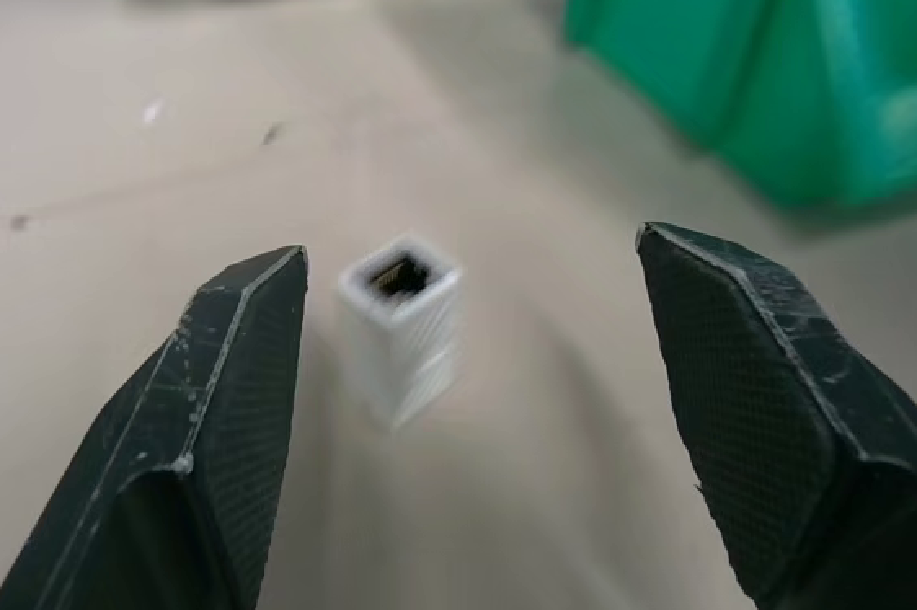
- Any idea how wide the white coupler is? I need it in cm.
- 2.2 cm.
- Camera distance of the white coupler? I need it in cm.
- 11.1 cm.
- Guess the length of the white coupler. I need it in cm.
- 3.9 cm.
